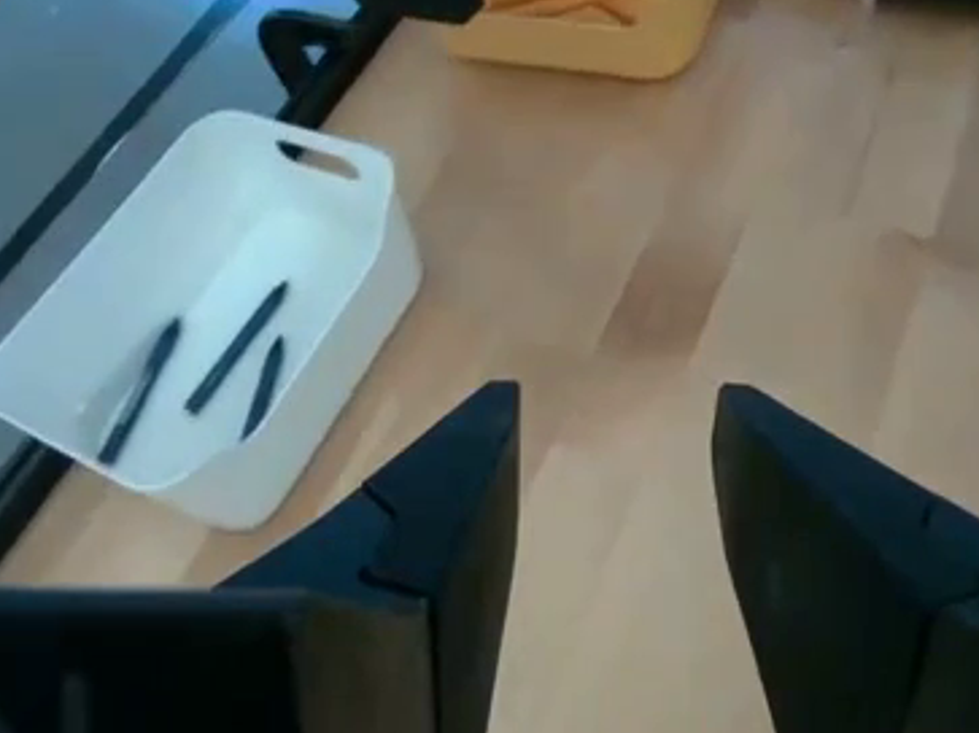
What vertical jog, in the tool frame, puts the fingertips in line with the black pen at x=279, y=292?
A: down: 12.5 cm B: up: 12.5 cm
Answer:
A
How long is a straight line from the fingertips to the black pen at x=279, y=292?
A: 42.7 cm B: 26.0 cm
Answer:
A
